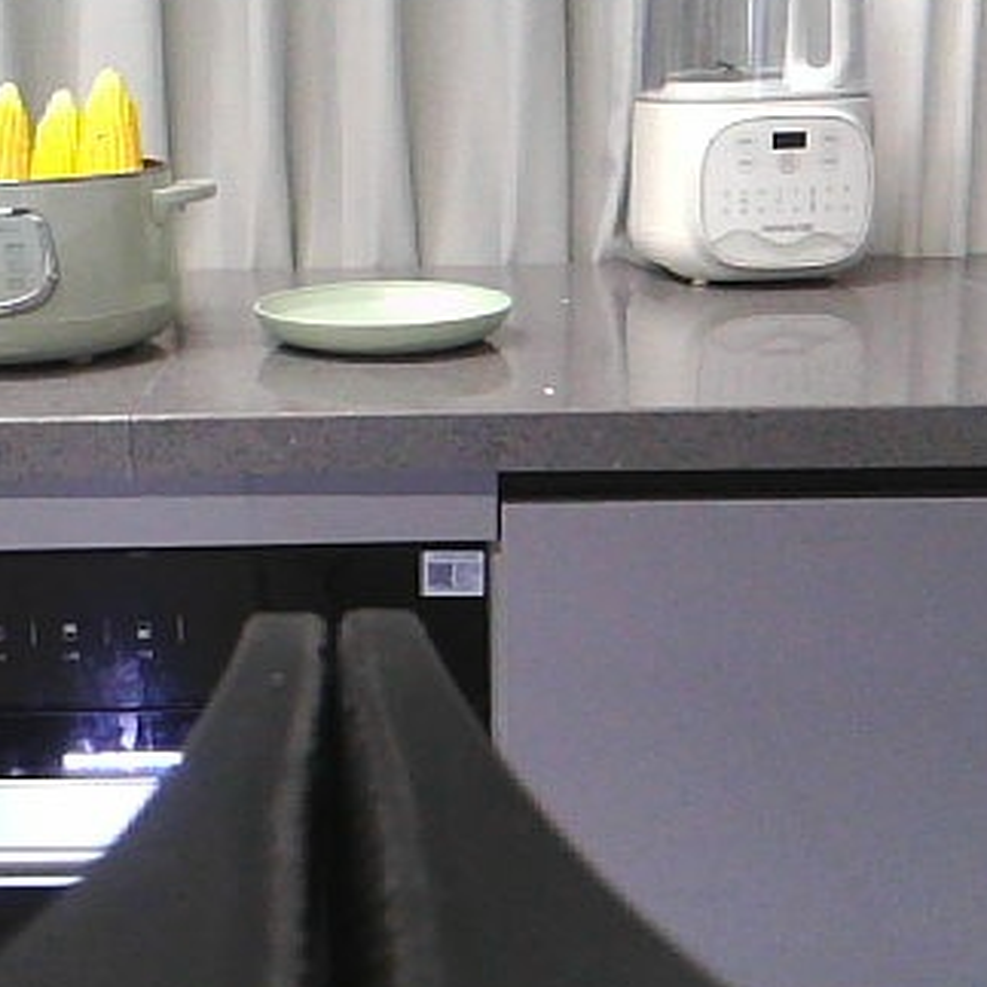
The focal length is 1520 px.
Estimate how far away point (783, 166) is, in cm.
130.3
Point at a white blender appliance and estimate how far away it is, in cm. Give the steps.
Location: (753, 87)
Edge pixels: (637, 73), (869, 73)
Span in the image = 869 − 637 = 232 px
Physical span ≈ 21.5 cm
Distance from the camera = focal length × physical span / span in the image = 1520 × 21.5 / 232 = 140.9 cm
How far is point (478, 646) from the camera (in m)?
0.96
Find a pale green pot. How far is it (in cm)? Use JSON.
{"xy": [1, 264], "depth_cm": 100.8}
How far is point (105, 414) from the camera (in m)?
0.94
